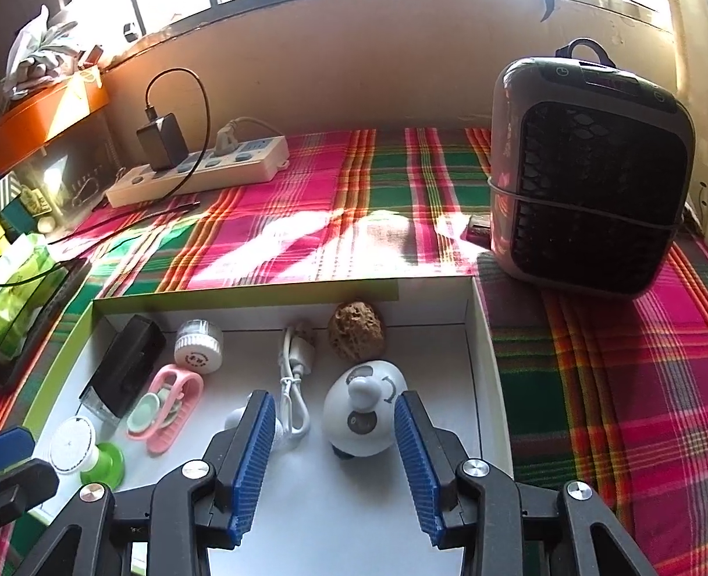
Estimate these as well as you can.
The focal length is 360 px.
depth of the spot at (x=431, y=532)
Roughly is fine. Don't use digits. Sixty-six millimetres.
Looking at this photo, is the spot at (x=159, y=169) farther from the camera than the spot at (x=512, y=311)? Yep.
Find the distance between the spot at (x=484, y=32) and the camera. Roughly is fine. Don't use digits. Three hundred forty millimetres.
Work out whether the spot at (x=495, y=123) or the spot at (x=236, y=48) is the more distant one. The spot at (x=236, y=48).
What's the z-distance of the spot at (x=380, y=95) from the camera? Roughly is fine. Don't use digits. Four hundred twenty-six millimetres.
